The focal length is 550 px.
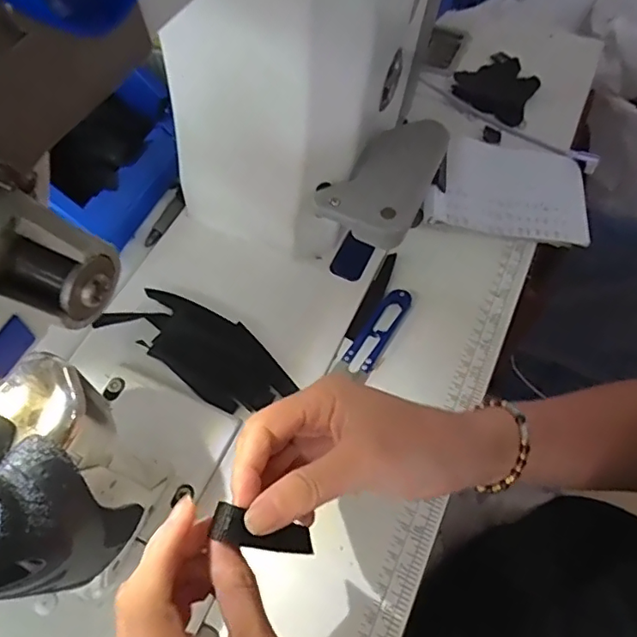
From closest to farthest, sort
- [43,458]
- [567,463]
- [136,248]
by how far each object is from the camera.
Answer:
[43,458] → [567,463] → [136,248]

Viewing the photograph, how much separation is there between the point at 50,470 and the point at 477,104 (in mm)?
529

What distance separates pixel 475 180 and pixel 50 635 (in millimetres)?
465

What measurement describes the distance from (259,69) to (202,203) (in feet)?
0.51

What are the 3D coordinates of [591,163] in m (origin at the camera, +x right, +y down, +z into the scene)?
(0.254, -0.144, 0.510)

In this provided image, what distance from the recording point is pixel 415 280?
0.47 meters

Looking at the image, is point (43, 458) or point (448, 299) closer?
point (43, 458)

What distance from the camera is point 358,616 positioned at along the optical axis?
344mm

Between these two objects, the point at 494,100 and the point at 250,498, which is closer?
the point at 250,498

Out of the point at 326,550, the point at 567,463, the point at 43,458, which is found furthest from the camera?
the point at 326,550

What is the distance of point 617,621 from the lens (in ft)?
0.78

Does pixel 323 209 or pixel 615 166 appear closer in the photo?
pixel 323 209

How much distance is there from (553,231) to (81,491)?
421 millimetres

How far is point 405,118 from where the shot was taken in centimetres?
57.4

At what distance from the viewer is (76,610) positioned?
335 millimetres

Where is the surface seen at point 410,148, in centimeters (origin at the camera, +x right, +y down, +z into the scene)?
(6.9, -12.8, 41.3)

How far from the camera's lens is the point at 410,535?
36.7cm

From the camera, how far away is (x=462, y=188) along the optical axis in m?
0.49

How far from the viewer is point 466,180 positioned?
491 mm

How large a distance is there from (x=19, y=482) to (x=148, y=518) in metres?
0.17

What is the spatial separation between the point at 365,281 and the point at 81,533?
0.30m

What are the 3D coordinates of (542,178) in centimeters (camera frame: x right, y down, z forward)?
(20.6, -12.8, 50.5)

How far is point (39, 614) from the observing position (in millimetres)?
333
